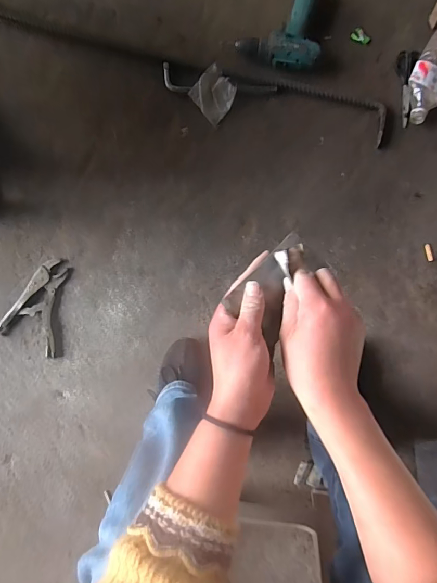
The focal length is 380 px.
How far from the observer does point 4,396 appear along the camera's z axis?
32.83 inches

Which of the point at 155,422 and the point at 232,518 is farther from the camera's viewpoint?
the point at 155,422

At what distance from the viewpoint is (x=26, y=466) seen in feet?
2.735

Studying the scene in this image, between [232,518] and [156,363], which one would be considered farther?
[156,363]

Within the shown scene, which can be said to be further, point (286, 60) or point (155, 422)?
point (286, 60)

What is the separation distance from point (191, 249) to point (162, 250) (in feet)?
0.216

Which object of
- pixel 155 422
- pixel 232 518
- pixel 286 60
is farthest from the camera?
pixel 286 60

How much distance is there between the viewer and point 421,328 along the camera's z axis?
0.816 m

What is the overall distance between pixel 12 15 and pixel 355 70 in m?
0.768

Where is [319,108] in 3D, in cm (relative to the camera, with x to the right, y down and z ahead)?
(22.2, -40.3, 83.0)

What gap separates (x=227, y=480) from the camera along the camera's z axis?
1.019 ft

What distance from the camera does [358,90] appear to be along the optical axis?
2.682 feet

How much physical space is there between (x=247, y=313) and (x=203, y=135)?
58.9cm

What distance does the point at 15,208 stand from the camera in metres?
0.836

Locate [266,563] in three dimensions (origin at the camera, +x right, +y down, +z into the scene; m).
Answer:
(0.102, 0.577, 0.801)

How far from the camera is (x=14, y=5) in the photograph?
0.841 m

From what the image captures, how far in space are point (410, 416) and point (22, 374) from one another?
85.6cm

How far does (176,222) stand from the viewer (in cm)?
82.2

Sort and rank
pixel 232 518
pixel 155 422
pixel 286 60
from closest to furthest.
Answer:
pixel 232 518 → pixel 155 422 → pixel 286 60

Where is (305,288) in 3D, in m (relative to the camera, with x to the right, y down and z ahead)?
(0.078, -0.003, 0.339)

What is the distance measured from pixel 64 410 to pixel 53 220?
421mm

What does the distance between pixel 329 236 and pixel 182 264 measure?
0.324m

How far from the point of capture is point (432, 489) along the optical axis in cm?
81.9
